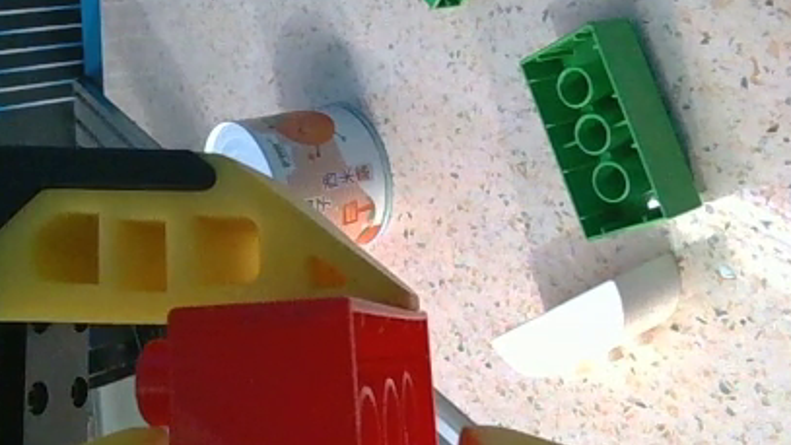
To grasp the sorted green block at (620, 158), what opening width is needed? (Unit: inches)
Around 1.4 inches across.
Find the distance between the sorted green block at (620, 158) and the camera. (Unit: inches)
9.3 inches, roughly.
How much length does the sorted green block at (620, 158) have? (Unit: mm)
I'd put the sorted green block at (620, 158) at 63 millimeters.
